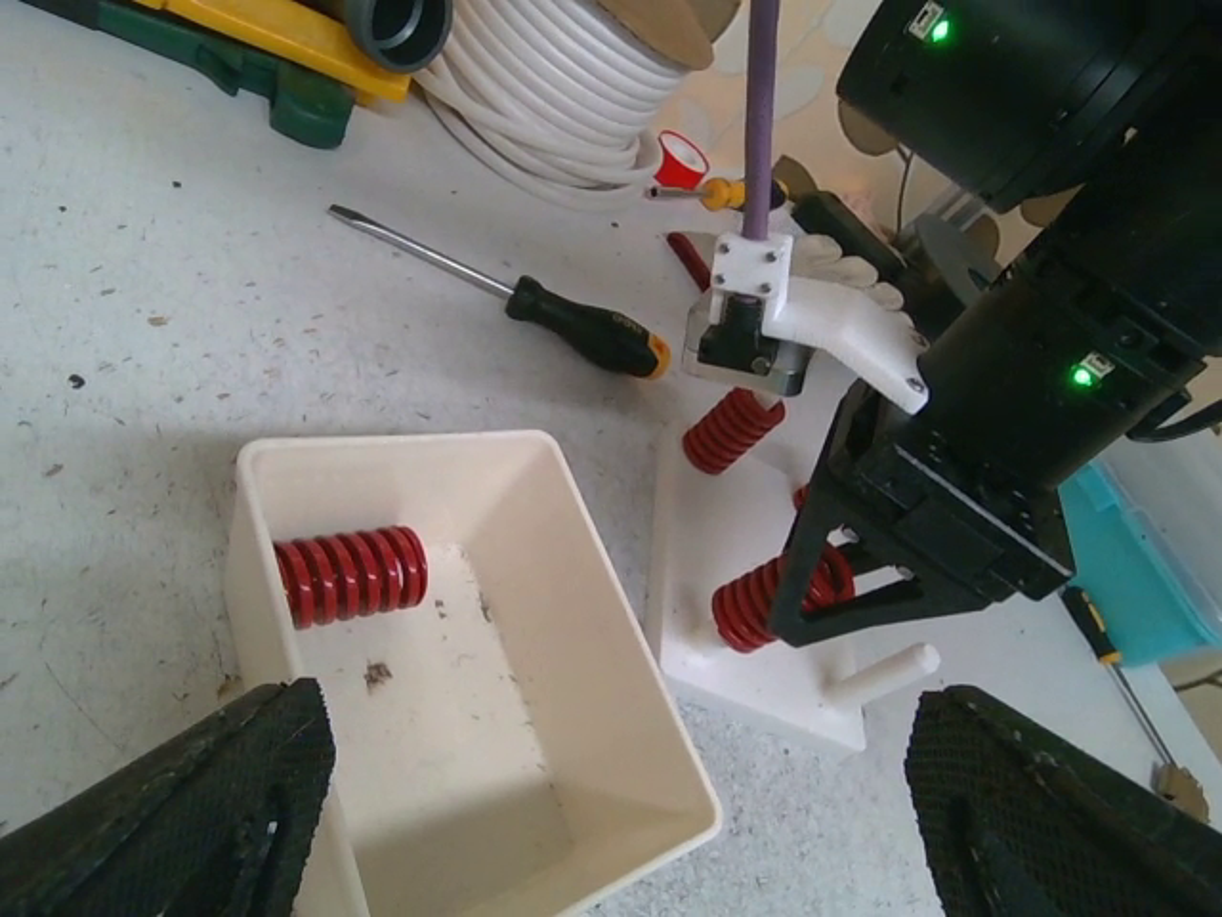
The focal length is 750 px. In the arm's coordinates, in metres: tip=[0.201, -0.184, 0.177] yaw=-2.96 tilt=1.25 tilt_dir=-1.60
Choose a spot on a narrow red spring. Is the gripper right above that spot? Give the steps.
Narrow red spring: pixel (350, 574)
Where the gripper would land: (375, 894)
Error right in the image ≈ -0.019 m
Error up in the image ≈ 0.099 m
Image right, in the arm's axes = (cos(yaw), sin(yaw)) = (cos(-2.96), sin(-2.96)) = (-0.984, -0.181)
Image up, in the arm's axes = (-sin(yaw), cos(yaw)) = (0.181, -0.984)
Move = error right × image right + error up × image up = -0.019 × (-0.984, -0.181) + 0.099 × (0.181, -0.984) = (0.037, -0.094) m
Target = tip + move = (0.201, -0.184) + (0.037, -0.094) = (0.238, -0.278) m
Distance to move = √(0.037² + (-0.094)²) = 0.101 m
Lined up (within 0.02 m)? 0.101 ≥ 0.02, so no
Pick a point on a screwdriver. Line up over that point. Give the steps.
Screwdriver: pixel (604, 335)
Where the gripper would land: (375, 894)
Error right in the image ≈ 0.075 m
Error up in the image ≈ 0.294 m
Image right, in the arm's axes = (cos(yaw), sin(yaw)) = (cos(-2.96), sin(-2.96)) = (-0.984, -0.181)
Image up, in the arm's axes = (-sin(yaw), cos(yaw)) = (0.181, -0.984)
Move = error right × image right + error up × image up = 0.075 × (-0.984, -0.181) + 0.294 × (0.181, -0.984) = (-0.021, -0.303) m
Target = tip + move = (0.201, -0.184) + (-0.021, -0.303) = (0.180, -0.487) m
Distance to move = √((-0.021)² + (-0.303)²) = 0.304 m
Lined up before the move (within 0.02 m)? 0.304 ≥ 0.02, so no
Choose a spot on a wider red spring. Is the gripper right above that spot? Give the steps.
Wider red spring: pixel (745, 600)
Where the gripper would land: (375, 894)
Error right in the image ≈ 0.116 m
Error up in the image ≈ 0.114 m
Image right, in the arm's axes = (cos(yaw), sin(yaw)) = (cos(-2.96), sin(-2.96)) = (-0.984, -0.181)
Image up, in the arm's axes = (-sin(yaw), cos(yaw)) = (0.181, -0.984)
Move = error right × image right + error up × image up = 0.116 × (-0.984, -0.181) + 0.114 × (0.181, -0.984) = (-0.094, -0.133) m
Target = tip + move = (0.201, -0.184) + (-0.094, -0.133) = (0.107, -0.317) m
Distance to move = √((-0.094)² + (-0.133)²) = 0.163 m
Lined up (within 0.02 m)? 0.163 ≥ 0.02, so no
